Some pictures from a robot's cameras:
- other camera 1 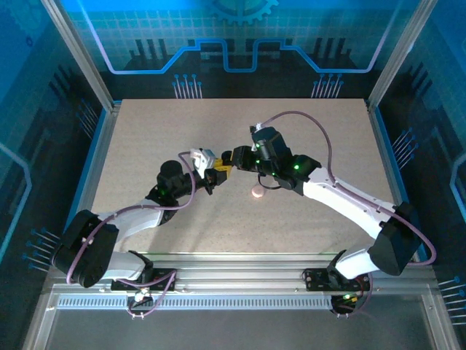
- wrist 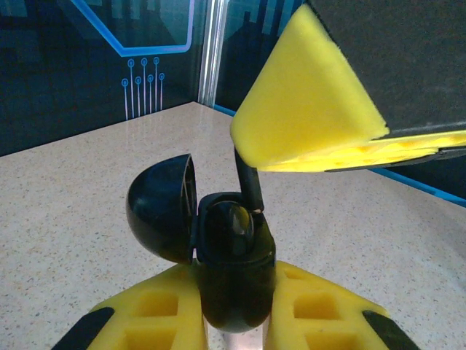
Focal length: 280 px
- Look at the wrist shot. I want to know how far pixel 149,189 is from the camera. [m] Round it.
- 0.07 m
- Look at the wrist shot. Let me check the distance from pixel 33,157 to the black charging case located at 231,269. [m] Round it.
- 0.53 m
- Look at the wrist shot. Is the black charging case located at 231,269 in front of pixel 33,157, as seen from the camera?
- yes
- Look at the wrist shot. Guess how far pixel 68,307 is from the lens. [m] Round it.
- 0.27 m
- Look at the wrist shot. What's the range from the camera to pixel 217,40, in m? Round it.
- 0.77 m
